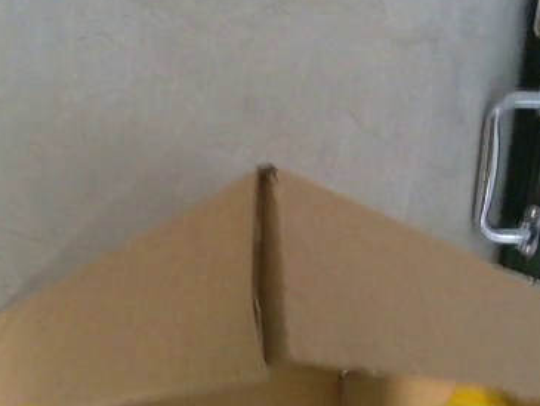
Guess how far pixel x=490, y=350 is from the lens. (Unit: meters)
0.142 metres
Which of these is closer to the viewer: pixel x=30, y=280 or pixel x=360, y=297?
pixel x=360, y=297
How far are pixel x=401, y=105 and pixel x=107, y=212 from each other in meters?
0.179 metres
